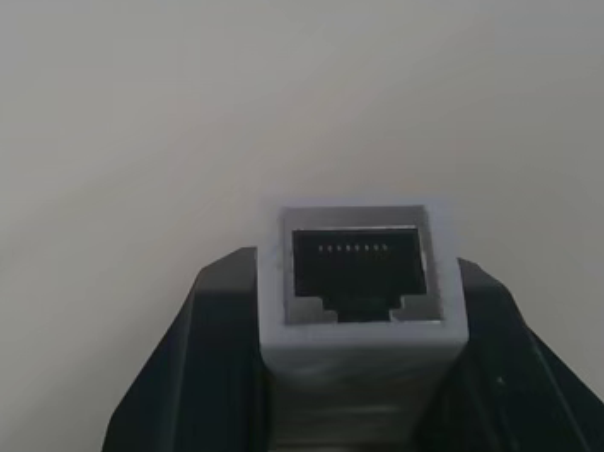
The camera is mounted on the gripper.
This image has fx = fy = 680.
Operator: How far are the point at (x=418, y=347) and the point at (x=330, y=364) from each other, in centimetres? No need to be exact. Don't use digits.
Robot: One centimetre
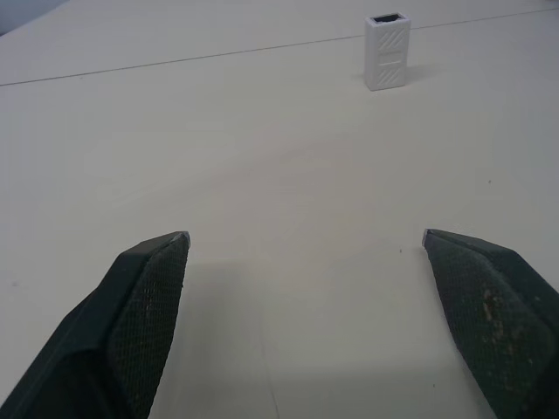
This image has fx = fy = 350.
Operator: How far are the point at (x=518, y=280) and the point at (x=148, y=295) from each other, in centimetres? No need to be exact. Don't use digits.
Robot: Seven centimetres
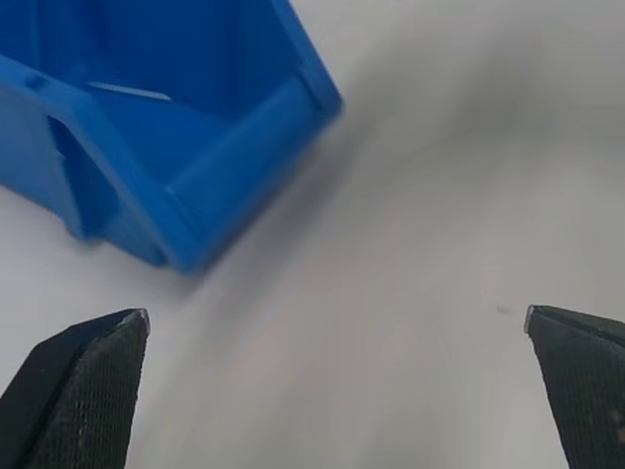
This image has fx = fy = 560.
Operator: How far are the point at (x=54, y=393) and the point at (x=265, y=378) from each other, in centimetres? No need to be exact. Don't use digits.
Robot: Fourteen centimetres
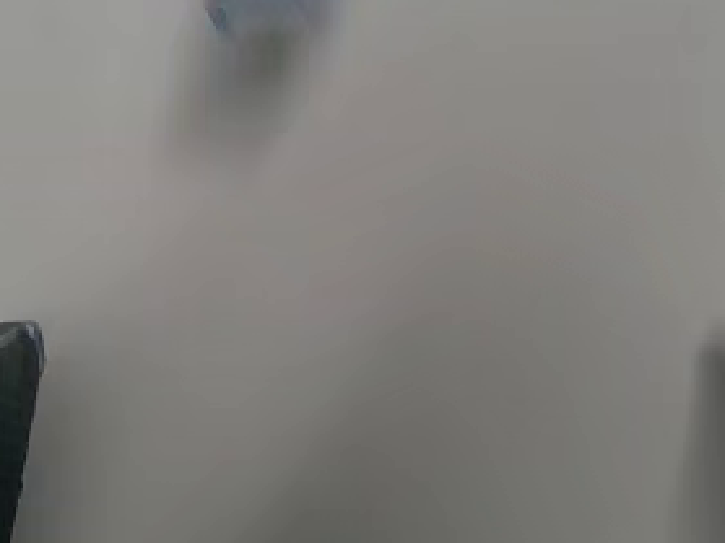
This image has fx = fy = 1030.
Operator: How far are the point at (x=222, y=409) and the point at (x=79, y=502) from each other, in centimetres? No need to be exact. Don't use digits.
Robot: Two centimetres
